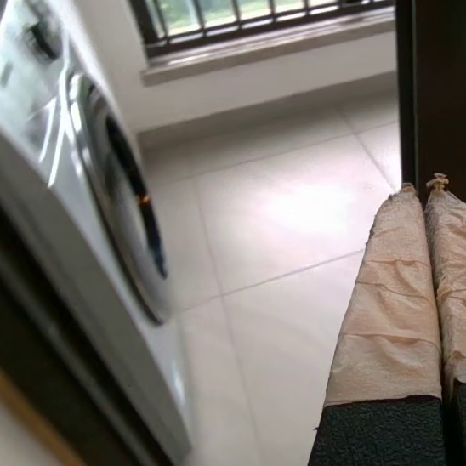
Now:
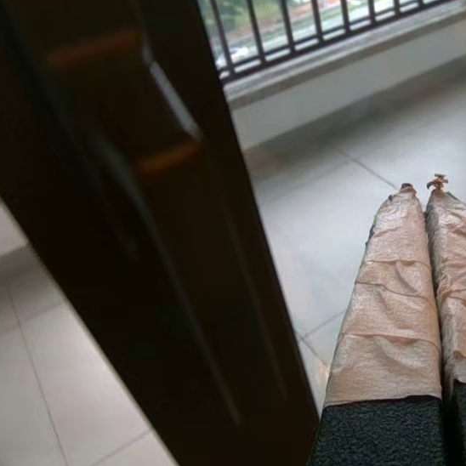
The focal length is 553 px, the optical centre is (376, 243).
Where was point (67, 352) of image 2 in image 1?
[229, 204]
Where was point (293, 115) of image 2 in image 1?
hidden
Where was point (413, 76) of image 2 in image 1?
out of view
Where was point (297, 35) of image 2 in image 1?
out of view
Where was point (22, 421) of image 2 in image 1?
[189, 246]
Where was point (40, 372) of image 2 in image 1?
[206, 214]
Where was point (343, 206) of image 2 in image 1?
out of view
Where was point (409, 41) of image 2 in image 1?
out of view
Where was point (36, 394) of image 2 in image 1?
[201, 230]
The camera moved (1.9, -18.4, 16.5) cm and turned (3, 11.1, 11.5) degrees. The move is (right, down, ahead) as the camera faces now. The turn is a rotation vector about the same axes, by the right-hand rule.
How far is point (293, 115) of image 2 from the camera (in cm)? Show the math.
Match in image 1: hidden, so can't triangulate
Depth by eye ~ 183.4 cm
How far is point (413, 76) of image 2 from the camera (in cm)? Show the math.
Match in image 1: out of view, so can't triangulate
Depth by eye ~ 215.6 cm
